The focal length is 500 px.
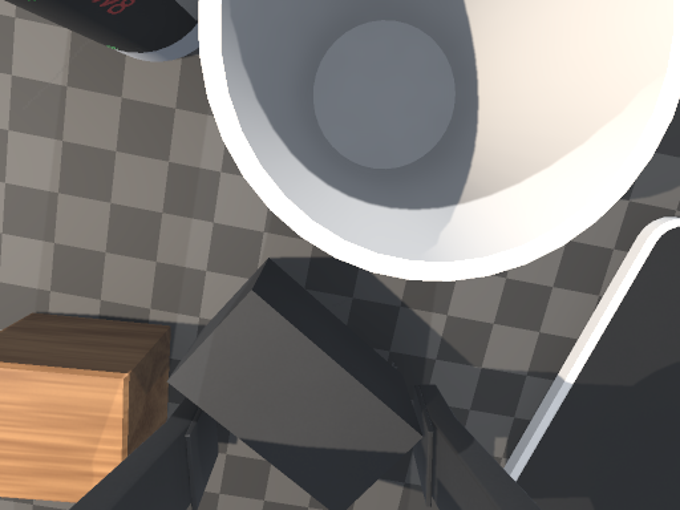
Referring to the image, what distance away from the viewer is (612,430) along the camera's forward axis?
0.167 meters

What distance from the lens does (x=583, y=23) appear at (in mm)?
87

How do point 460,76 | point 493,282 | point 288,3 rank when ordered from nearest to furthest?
point 288,3 < point 460,76 < point 493,282

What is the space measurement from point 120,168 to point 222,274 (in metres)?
0.045

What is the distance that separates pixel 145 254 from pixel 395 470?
0.371 feet

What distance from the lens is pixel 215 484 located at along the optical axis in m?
0.177

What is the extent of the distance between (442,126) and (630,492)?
0.459ft

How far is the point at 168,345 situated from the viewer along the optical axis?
0.532ft

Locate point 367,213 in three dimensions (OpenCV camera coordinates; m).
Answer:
(0.005, -0.008, 0.096)

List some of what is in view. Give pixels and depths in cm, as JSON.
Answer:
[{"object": "block", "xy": [300, 389], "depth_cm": 13.0}, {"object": "phone", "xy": [615, 395], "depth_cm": 16.4}, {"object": "cup", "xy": [440, 120], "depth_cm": 14.9}]

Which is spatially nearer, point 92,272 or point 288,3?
point 288,3

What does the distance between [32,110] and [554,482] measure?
8.06 inches

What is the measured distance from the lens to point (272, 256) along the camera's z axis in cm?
16.0

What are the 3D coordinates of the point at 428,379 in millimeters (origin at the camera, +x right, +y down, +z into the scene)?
(30, 42, 171)

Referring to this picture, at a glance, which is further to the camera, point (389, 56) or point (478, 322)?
point (478, 322)

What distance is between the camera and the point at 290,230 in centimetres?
15.9

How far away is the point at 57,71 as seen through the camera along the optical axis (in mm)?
147

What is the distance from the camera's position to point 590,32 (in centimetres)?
8.6
